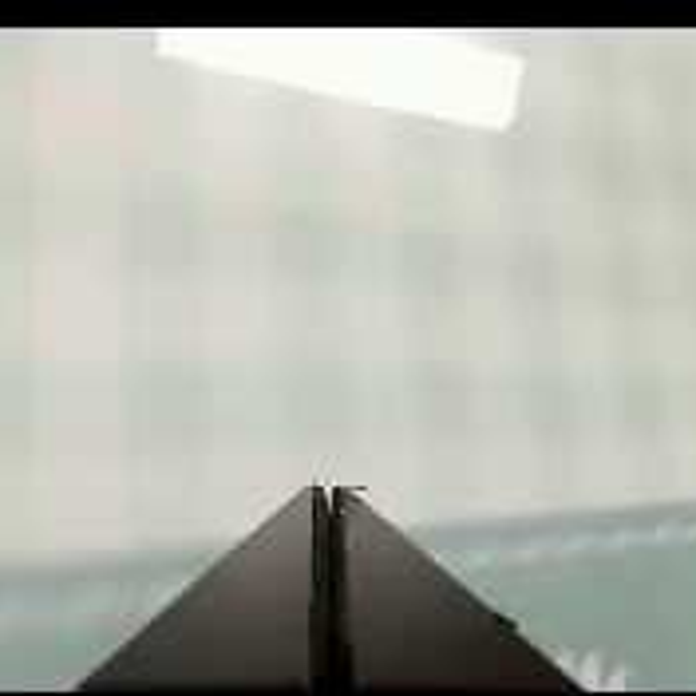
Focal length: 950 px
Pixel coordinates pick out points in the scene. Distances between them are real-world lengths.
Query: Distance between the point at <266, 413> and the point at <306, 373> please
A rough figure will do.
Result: 3 cm.
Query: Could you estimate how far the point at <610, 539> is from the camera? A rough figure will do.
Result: 53 cm.
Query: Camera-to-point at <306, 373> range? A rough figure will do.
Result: 45 cm.
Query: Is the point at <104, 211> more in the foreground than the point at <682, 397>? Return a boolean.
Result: True
